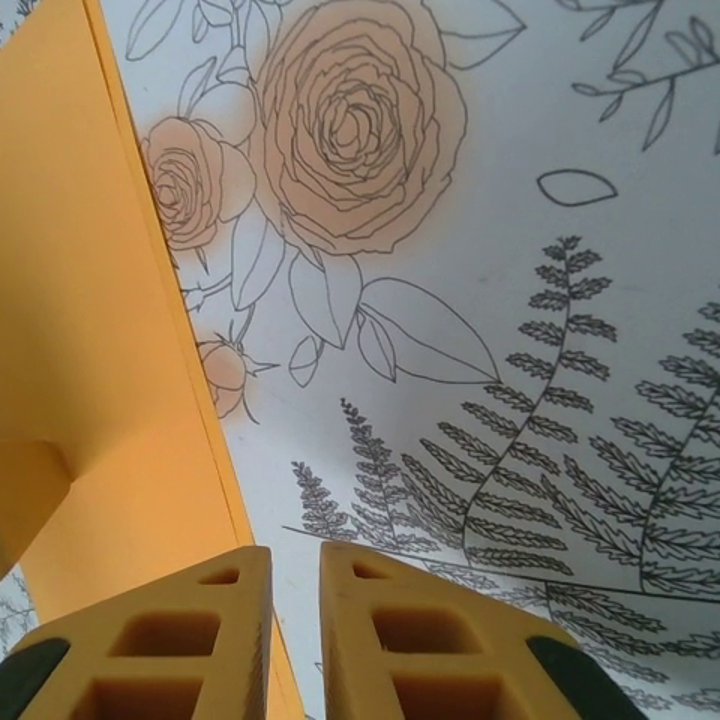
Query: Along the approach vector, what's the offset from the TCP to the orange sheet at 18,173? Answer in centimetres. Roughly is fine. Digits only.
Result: 9
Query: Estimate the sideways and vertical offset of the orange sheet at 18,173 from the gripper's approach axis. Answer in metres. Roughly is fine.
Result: 0.07 to the left, 0.05 up
